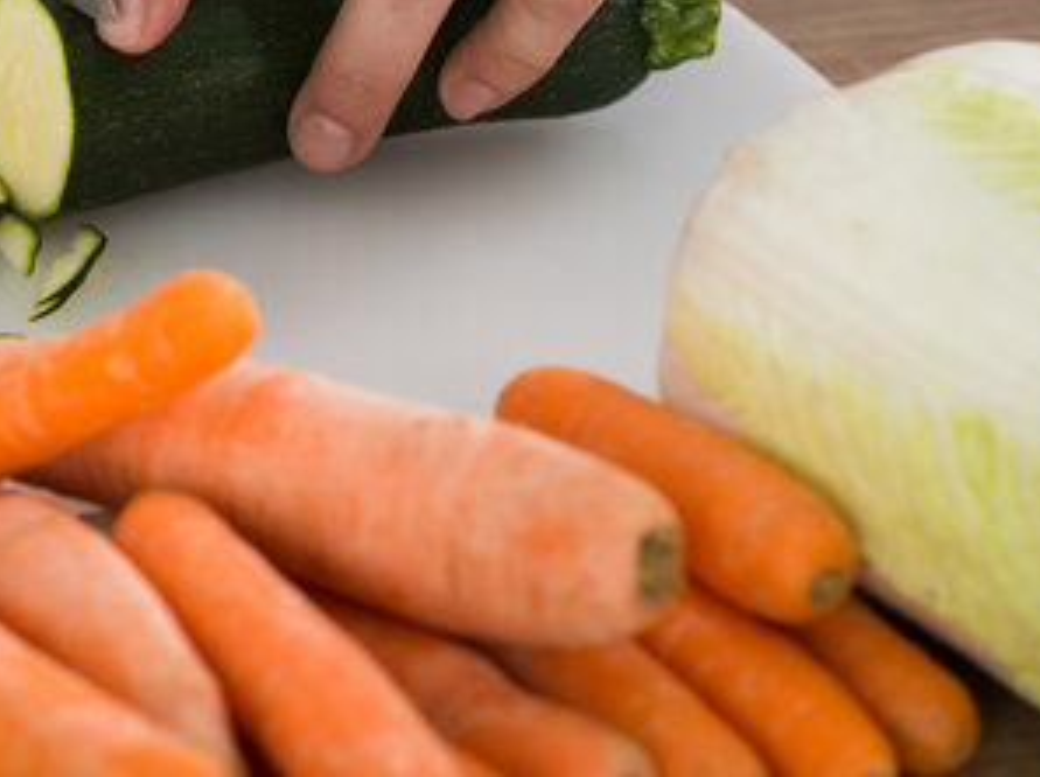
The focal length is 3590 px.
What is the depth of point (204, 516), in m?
0.630
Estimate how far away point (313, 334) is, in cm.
75.6
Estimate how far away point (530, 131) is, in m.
0.835
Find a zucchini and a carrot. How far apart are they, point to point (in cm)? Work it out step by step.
Zucchini: at (271, 50), depth: about 80.3 cm
Carrot: at (400, 505), depth: about 62.5 cm
Gap in the image plane: about 8.2 cm
Depth gap = 80.3 - 62.5 = 17.8 cm
Total distance = sqrt(gap in the image plane^2 + depth gap^2) = sqrt(8.2^2 + 17.8^2) = 19.6 cm
